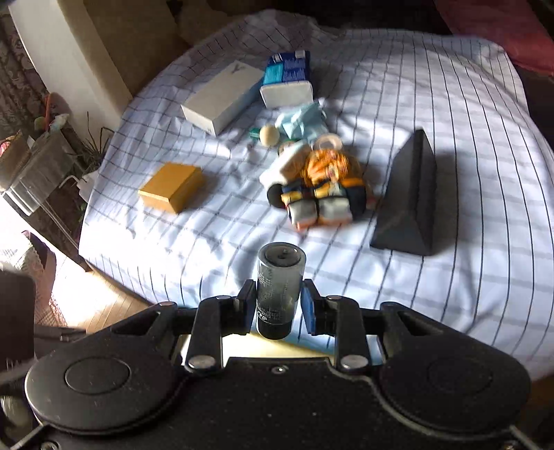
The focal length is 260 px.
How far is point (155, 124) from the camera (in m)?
0.537
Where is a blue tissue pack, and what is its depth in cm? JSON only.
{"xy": [287, 79], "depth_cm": 43.3}
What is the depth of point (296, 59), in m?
0.469
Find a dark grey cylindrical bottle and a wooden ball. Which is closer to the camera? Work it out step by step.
Dark grey cylindrical bottle: pixel (279, 284), depth ≈ 12.5 cm
Wooden ball: pixel (269, 135), depth ≈ 42.3 cm
Compare the depths: 12.5 < 42.3
Closer to the camera: dark grey cylindrical bottle
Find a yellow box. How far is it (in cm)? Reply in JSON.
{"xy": [171, 187], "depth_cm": 38.3}
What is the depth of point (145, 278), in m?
0.368
